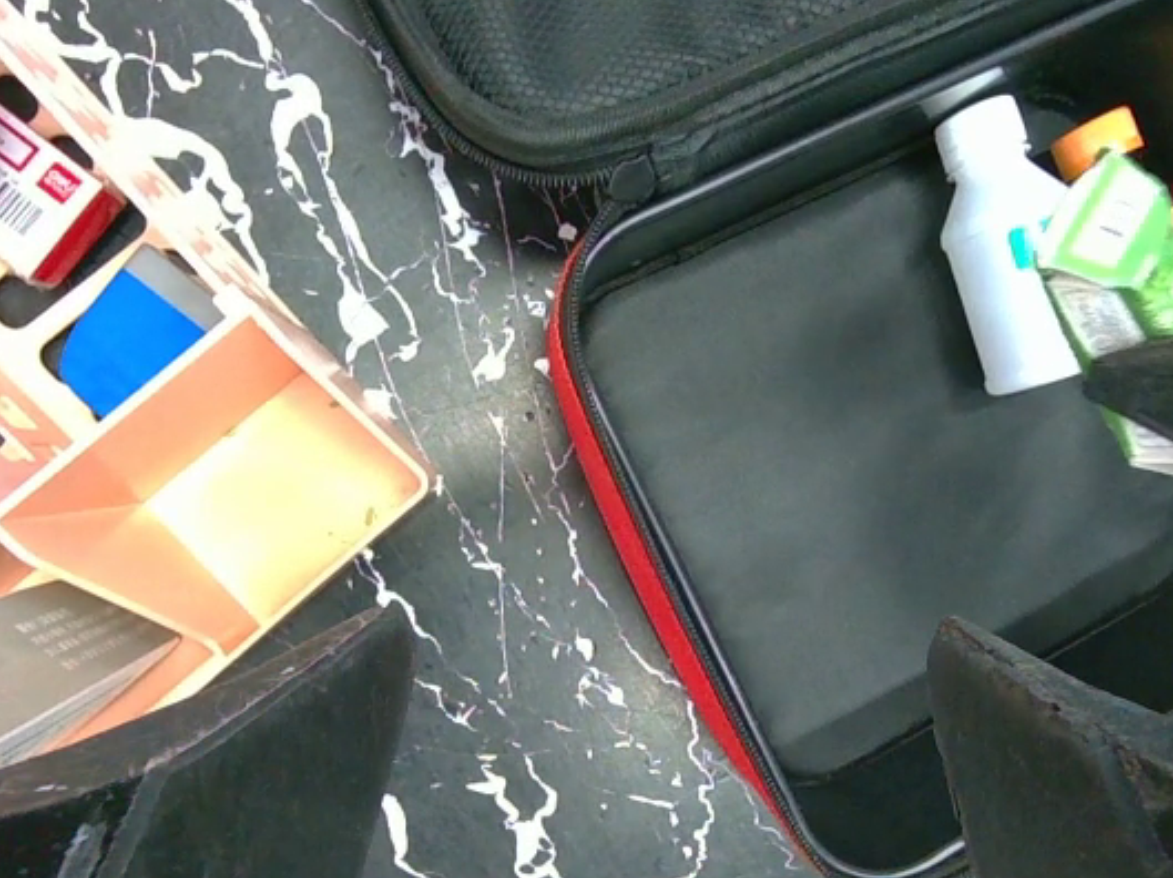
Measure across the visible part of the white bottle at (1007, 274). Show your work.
Physical size ~ 10.2 cm
Endpoints: (994, 98), (1016, 390)
Size in the image = sqrt((1016 - 994)**2 + (390 - 98)**2) = 293 px
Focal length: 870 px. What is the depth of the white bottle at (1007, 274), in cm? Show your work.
Distance = focal length * physical size / size in the image = 870 * 10.2 / 293 = 30.3 cm
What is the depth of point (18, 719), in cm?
19.1
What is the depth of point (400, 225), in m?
0.306
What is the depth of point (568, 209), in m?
0.316
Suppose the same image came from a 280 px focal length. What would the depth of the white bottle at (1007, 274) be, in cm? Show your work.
Distance = focal length * physical size / size in the image = 280 * 10.2 / 293 = 9.7 cm
